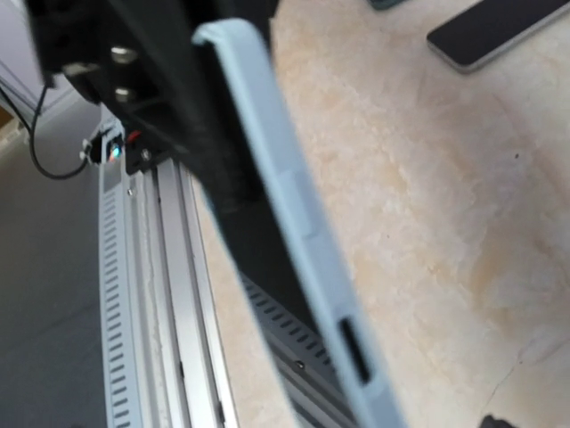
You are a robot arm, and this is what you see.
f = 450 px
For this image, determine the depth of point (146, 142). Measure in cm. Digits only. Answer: 53.1
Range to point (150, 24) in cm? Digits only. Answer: 12.2
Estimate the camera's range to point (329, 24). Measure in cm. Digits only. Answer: 51.3
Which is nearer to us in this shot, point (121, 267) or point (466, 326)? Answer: point (466, 326)
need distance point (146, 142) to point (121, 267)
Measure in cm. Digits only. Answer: 16.1
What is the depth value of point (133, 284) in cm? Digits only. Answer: 43.6
